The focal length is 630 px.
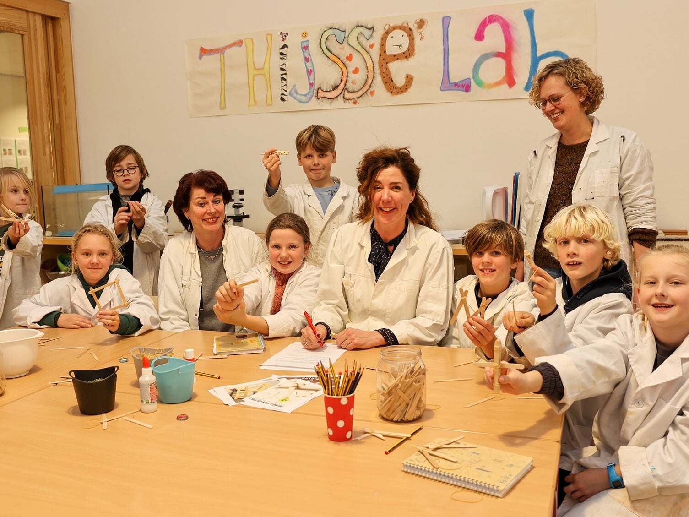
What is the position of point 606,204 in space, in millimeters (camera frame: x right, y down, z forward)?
(1186, -243, 2842)

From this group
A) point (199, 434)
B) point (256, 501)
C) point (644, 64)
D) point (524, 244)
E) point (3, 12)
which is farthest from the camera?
point (3, 12)

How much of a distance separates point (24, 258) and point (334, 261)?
2027 mm

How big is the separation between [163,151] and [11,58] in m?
1.26

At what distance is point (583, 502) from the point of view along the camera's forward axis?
160cm

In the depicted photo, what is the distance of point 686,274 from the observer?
1628 mm

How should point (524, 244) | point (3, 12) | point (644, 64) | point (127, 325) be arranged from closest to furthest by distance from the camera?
point (127, 325) < point (524, 244) < point (644, 64) < point (3, 12)

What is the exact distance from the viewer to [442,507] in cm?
117

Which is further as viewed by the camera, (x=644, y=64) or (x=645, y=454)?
(x=644, y=64)

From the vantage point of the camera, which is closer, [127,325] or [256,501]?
[256,501]

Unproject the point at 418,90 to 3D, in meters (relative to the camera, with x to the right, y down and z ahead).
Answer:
(0.46, -1.05, 3.90)

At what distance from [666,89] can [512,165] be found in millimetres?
897

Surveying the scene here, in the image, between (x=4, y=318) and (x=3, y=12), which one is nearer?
(x=4, y=318)

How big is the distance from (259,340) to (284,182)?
224 cm

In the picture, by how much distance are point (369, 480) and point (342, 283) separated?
52.7 inches

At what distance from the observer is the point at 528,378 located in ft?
4.88

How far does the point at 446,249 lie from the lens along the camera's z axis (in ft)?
8.24

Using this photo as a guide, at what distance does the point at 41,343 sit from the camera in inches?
93.1

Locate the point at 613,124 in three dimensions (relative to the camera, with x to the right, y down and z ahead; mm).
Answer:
(1514, -754, 3528)

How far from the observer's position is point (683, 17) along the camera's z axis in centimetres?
333

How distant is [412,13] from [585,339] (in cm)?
265

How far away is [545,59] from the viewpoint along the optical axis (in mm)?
3603

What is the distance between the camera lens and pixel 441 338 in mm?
2454
